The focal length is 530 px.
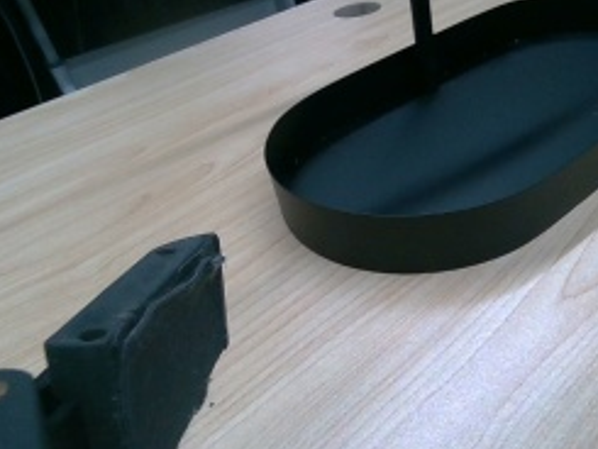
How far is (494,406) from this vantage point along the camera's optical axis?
6.32 inches

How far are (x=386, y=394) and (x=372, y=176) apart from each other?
0.14 meters

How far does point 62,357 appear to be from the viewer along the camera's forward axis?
0.223 feet

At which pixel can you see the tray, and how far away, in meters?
(408, 233), 0.208 meters

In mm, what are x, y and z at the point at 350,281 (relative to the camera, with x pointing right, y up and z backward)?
(22, -24, -223)

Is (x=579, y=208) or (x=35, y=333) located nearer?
(x=579, y=208)

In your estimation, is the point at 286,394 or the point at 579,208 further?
the point at 579,208

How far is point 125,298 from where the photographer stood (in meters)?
0.08

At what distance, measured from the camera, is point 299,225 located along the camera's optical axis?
0.800 feet

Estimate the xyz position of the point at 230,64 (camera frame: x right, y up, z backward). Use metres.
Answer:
(-0.058, 0.140, -0.480)

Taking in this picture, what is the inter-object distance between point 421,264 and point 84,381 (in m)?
0.17

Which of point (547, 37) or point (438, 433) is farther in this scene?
point (547, 37)

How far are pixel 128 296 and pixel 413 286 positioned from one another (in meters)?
0.15

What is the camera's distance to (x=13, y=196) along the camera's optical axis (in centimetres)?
36.0

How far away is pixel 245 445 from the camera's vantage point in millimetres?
174

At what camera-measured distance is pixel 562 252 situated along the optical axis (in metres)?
0.20

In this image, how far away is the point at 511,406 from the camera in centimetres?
15.9

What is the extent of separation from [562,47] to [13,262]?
1.222ft
